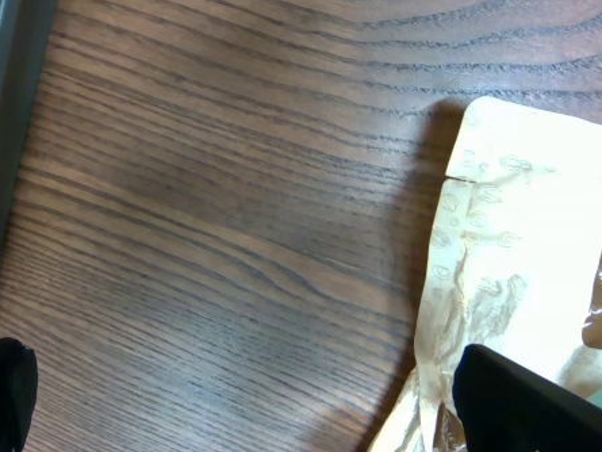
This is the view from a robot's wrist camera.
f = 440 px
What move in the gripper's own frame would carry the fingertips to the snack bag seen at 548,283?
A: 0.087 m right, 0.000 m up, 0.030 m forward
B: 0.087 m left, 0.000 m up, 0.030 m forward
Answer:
A: 0.087 m right, 0.000 m up, 0.030 m forward
